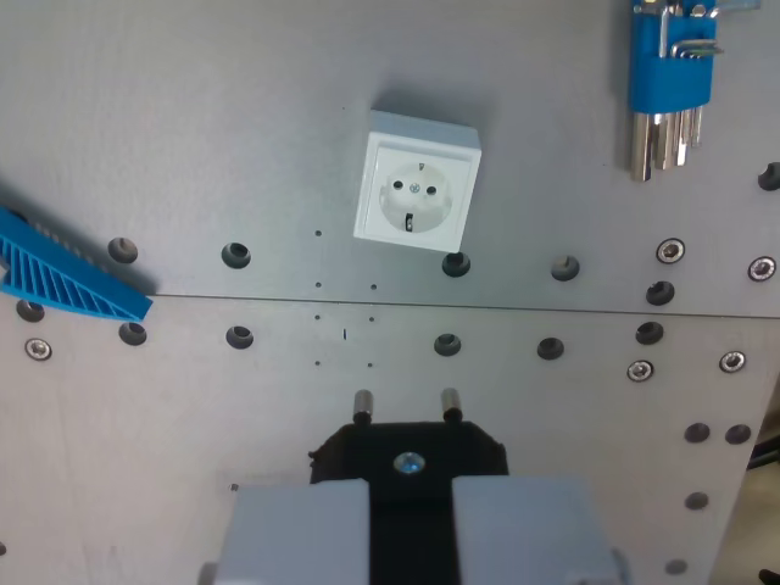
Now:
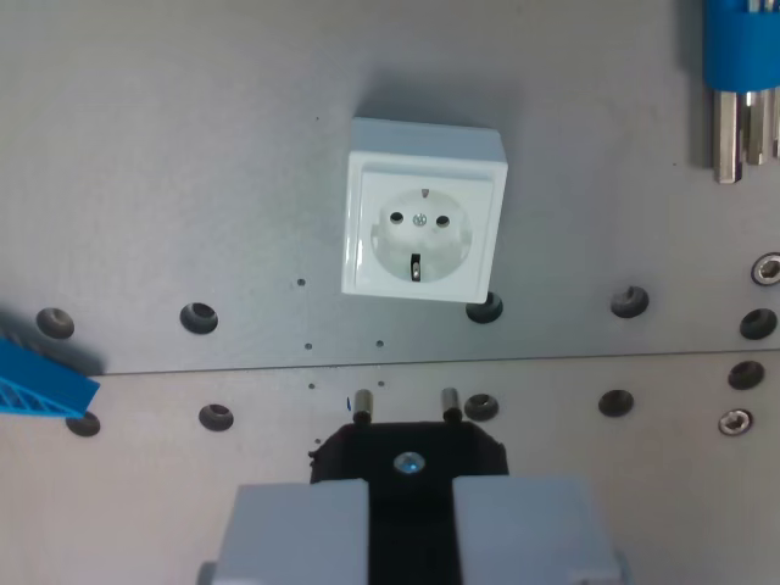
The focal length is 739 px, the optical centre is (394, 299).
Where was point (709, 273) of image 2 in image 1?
[625, 250]
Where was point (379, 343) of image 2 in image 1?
[373, 286]
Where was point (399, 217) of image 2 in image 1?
[399, 185]
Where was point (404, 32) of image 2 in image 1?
[413, 50]
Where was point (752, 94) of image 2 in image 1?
[659, 116]
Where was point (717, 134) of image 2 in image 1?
[634, 144]
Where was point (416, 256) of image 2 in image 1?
[409, 215]
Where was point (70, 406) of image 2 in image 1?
[132, 313]
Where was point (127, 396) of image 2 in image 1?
[171, 314]
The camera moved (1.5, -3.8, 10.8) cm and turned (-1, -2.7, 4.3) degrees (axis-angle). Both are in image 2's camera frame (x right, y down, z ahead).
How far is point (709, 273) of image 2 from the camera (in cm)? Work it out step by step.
Match in image 1: (625, 250)
Lens distortion: small
Corrected for the turn = (625, 250) rotated by (1, 2.7, -4.3) degrees = (659, 217)
Parallax in y = 217 - 273 = -56 px
Pixels from centre = 217 - 299 = -82 px
Depth = (focal length * move down - pixels from centre * move ahead) / parallax = (739 * (-3.8) - (-82) * 10.8) / (-56) = (-2808.2 - (-885.6)) / (-56) = -1922.6 / (-56) = 34.3 cm
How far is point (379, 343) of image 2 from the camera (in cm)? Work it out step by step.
Match in image 1: (373, 286)
Lens distortion: small
Corrected for the turn = (373, 286) rotated by (1, 2.7, -4.3) degrees = (406, 273)
Parallax in y = 273 - 343 = -70 px
Pixels from centre = 273 - 299 = -26 px
Depth = (focal length * move down - pixels from centre * move ahead) / parallax = (739 * (-3.8) - (-26) * 10.8) / (-70) = (-2808.2 - (-280.8)) / (-70) = -2527.4 / (-70) = 36.1 cm
